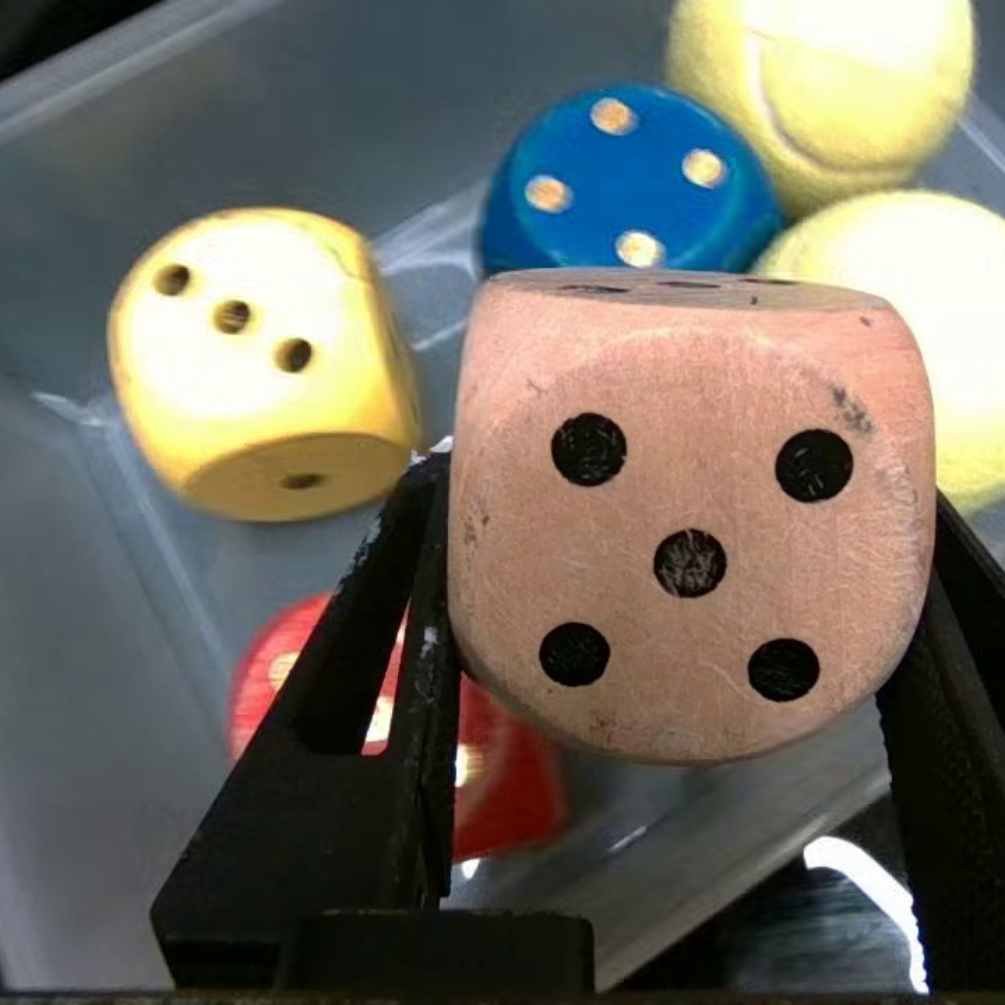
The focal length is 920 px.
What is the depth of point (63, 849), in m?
0.149
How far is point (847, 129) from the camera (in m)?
0.158
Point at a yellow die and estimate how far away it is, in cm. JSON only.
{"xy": [257, 366], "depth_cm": 16.3}
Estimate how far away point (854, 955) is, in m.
0.176
